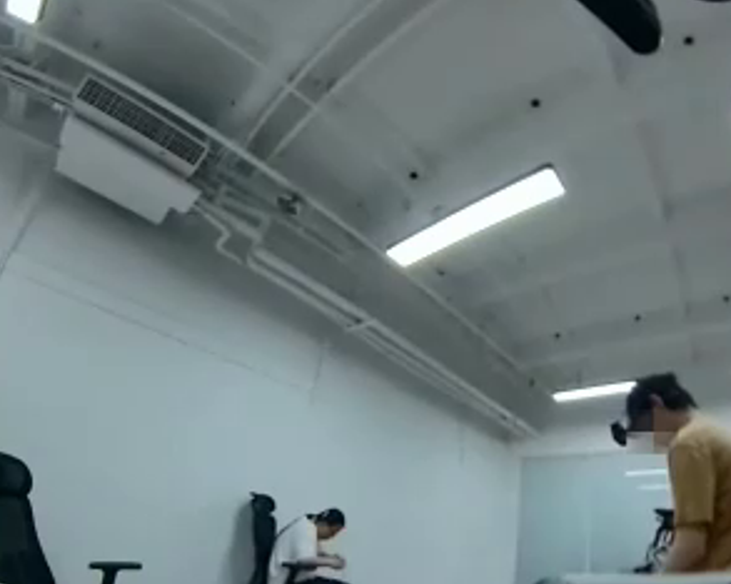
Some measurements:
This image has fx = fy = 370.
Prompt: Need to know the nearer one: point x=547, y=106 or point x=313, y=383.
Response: Point x=547, y=106

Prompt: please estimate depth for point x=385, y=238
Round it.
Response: 3.5 m

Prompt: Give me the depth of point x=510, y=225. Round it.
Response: 3.3 m

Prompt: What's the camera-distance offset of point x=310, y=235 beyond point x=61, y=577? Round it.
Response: 1.6 m

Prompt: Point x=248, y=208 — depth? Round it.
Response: 2.7 m

